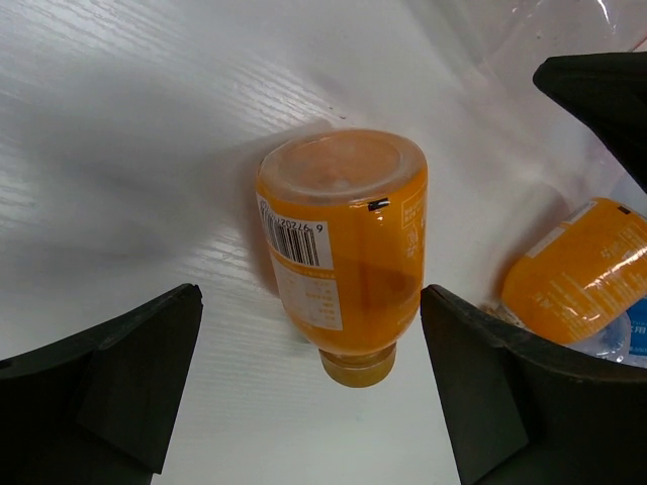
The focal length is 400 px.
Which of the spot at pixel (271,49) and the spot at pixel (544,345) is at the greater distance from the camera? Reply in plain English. Of the spot at pixel (271,49) and the spot at pixel (544,345), the more distant from the viewpoint is the spot at pixel (271,49).
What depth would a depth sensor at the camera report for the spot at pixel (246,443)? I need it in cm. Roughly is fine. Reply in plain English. The spot at pixel (246,443) sits 22 cm from the camera.
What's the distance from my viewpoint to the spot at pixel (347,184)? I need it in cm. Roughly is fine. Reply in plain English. The distance from the camera to the spot at pixel (347,184) is 13 cm.
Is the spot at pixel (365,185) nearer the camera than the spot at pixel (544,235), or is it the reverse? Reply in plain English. Between the spot at pixel (365,185) and the spot at pixel (544,235), the one that comes first in depth is the spot at pixel (365,185).
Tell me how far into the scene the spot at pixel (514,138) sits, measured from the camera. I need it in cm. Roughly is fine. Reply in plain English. The depth of the spot at pixel (514,138) is 23 cm.
